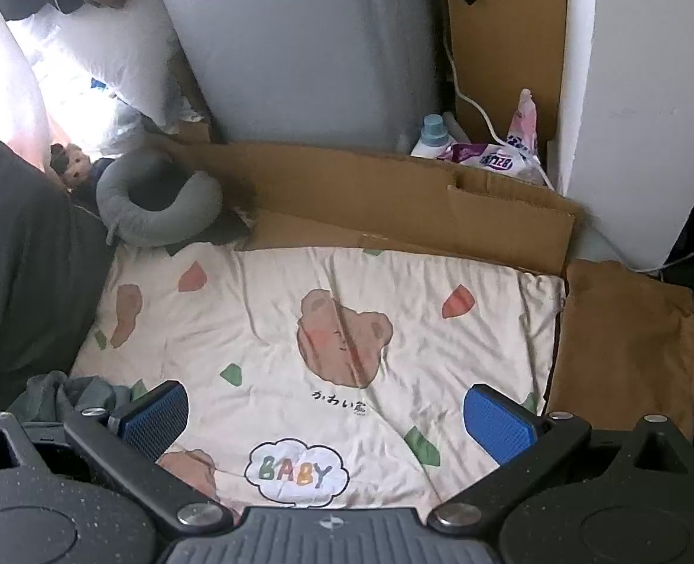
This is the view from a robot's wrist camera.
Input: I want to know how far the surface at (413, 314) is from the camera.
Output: ~0.815 metres
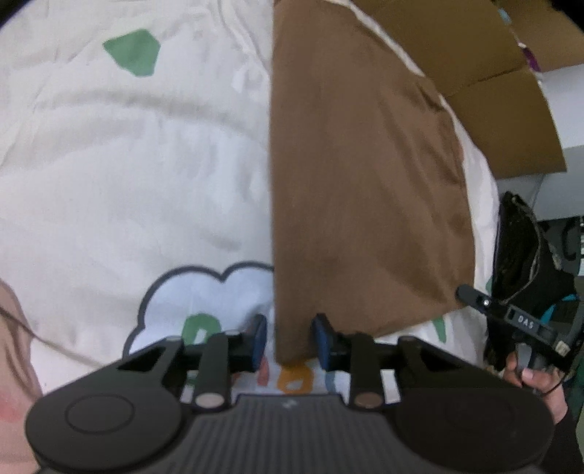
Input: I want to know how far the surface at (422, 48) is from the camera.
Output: ~0.304 metres
